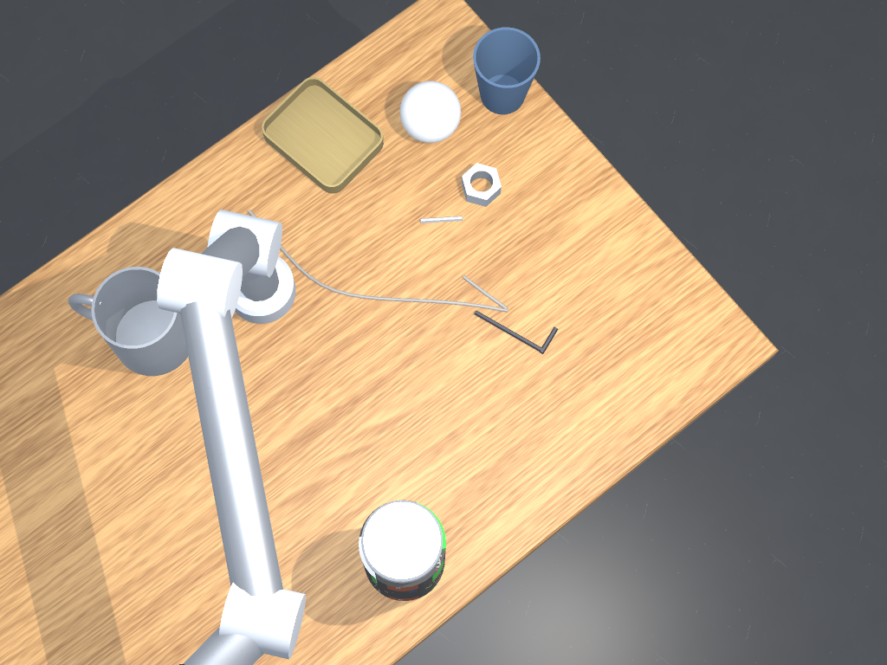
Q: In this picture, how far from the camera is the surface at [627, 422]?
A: 4.9ft.
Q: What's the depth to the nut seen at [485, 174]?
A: 5.1ft.
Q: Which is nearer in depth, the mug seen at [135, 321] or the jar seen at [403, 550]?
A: The jar.
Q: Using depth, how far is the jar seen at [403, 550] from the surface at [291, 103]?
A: 1.8ft.
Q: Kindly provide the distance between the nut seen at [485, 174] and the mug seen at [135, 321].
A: 1.3ft.
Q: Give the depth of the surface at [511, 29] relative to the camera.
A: 5.0ft.
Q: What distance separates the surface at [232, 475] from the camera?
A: 3.9ft.
